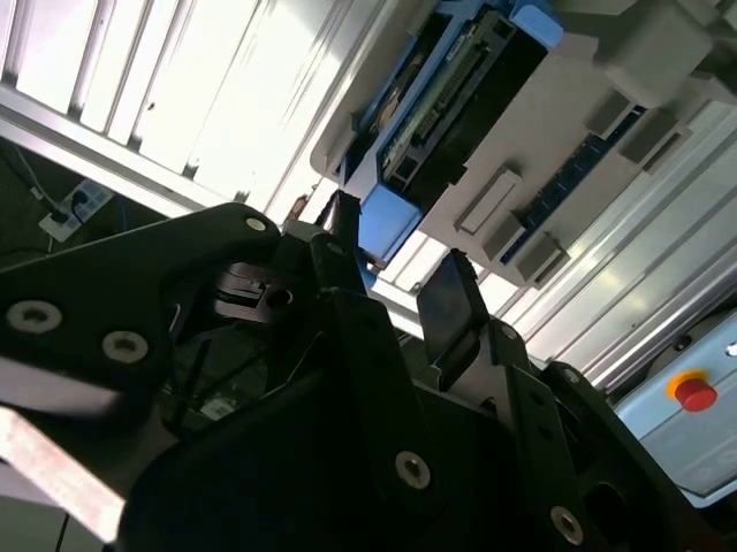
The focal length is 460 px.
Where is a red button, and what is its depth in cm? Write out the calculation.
Position in the image: (697, 396)
Edge pixels: (683, 407), (707, 383)
Size in the image = sqrt((707 - 683)**2 + (407 - 383)**2) = 34 px
True size ~ 2.9 cm
Depth = focal length * true size / size in the image = 460 * 2.9 / 34 = 39.2 cm
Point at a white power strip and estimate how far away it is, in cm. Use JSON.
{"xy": [60, 235], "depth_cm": 122.4}
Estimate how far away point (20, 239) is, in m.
1.247
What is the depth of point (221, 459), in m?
0.064
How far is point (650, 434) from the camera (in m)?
0.440
